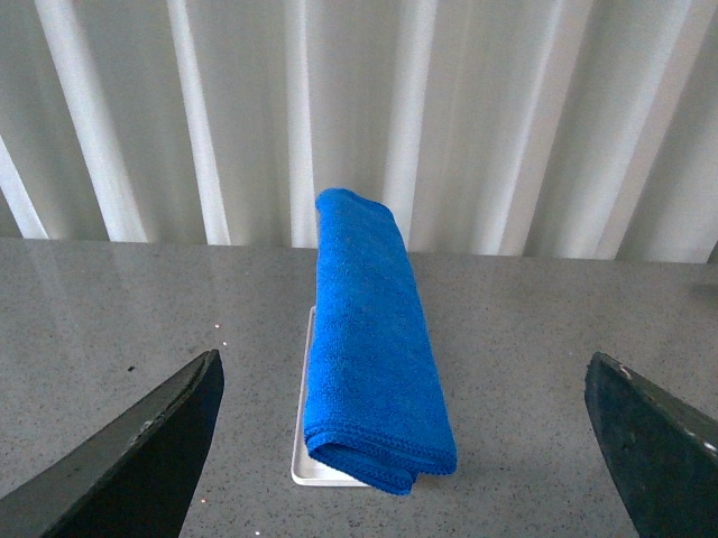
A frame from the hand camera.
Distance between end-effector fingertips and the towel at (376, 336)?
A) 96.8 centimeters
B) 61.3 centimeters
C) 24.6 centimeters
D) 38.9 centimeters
C
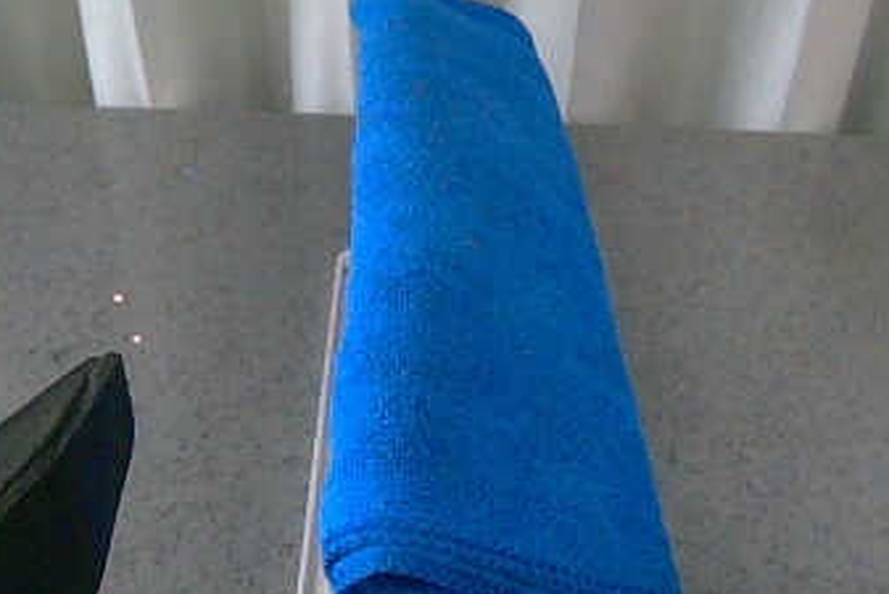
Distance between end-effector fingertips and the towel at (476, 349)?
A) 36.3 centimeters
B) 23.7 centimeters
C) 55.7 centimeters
B
